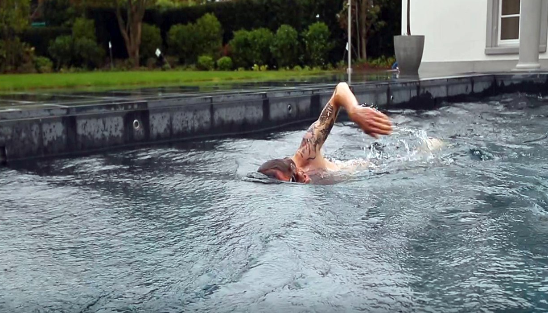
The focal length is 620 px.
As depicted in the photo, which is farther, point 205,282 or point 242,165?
point 242,165

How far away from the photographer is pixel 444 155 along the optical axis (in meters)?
5.02

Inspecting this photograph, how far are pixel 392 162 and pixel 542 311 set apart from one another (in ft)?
9.56

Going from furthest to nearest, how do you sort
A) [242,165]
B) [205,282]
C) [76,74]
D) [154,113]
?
[76,74]
[154,113]
[242,165]
[205,282]

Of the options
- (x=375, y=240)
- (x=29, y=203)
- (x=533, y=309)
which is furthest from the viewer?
(x=29, y=203)

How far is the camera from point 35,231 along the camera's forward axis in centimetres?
321

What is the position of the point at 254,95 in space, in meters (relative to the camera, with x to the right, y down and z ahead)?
(-0.21, -0.66, 6.70)

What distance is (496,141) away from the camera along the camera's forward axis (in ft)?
19.2

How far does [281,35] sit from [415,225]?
14.7 meters

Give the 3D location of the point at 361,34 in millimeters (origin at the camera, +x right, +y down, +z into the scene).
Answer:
(2443, -3420, 17171)

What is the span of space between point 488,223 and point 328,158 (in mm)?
2256

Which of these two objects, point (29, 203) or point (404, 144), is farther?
point (404, 144)

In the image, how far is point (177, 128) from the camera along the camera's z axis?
609 cm

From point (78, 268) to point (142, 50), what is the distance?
62.0ft

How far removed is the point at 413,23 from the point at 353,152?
9.88 meters

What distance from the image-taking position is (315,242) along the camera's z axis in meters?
2.84

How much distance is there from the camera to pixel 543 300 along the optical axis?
2112 millimetres

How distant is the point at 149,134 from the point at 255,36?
39.9 feet

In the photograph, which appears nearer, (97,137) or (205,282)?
(205,282)

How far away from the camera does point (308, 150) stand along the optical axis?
4138 millimetres

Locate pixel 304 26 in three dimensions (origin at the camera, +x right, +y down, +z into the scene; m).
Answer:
(0.94, -3.98, 18.76)

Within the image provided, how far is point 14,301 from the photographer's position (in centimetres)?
229

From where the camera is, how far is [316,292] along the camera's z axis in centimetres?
228
